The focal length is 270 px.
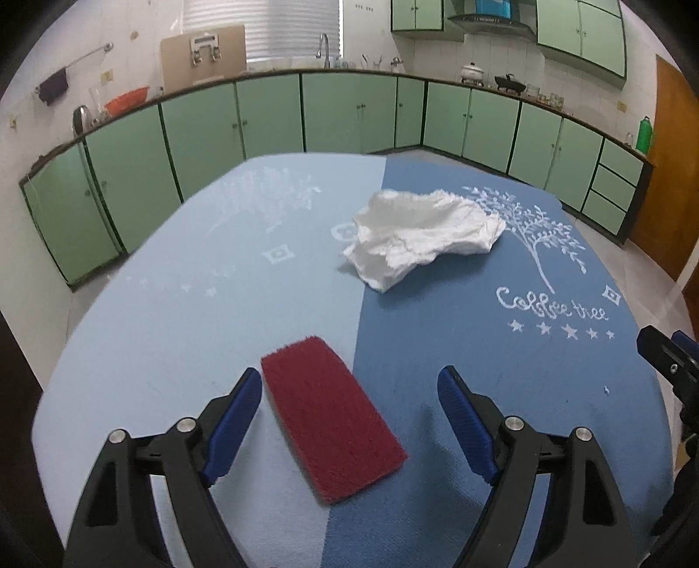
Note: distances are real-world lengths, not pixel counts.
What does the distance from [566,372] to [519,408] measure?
5.4cm

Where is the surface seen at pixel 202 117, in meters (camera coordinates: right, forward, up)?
(-0.790, 1.031, 0.964)

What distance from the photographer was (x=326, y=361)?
0.137 meters

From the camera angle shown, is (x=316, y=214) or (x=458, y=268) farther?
(x=316, y=214)

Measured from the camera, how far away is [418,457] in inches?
4.33

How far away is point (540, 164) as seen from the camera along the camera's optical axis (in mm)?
1533

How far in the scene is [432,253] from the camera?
0.176 metres

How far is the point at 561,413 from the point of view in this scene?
0.115 m

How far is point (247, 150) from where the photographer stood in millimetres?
1339

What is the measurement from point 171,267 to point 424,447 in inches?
9.95

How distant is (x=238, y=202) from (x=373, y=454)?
0.313 meters

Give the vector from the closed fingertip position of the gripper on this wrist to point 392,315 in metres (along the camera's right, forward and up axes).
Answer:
(0.028, 0.044, 0.023)

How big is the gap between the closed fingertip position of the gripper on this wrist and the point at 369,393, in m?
0.020

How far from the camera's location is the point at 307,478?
104 mm

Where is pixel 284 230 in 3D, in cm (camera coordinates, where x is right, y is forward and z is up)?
(-6.3, 24.9, 6.4)

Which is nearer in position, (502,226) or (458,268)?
(458,268)

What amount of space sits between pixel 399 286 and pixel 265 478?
15.2 cm

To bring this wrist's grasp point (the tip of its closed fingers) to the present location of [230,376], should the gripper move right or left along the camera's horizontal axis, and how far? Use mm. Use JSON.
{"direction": "left", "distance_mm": 70}

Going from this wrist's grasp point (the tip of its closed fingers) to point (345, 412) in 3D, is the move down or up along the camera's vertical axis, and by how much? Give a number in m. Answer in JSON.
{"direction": "down", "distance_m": 0.019}

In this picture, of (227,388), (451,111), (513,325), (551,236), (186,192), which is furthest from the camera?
(451,111)

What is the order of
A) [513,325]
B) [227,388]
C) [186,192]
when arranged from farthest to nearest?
[186,192] → [513,325] → [227,388]

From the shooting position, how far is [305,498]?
0.316ft

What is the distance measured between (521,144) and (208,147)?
224.3 centimetres

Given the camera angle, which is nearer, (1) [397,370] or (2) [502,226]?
(1) [397,370]

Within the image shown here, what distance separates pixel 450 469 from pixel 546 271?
209 mm

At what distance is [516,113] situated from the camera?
56.38 inches

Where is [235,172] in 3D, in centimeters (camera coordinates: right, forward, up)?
(-19.2, 38.6, 21.0)
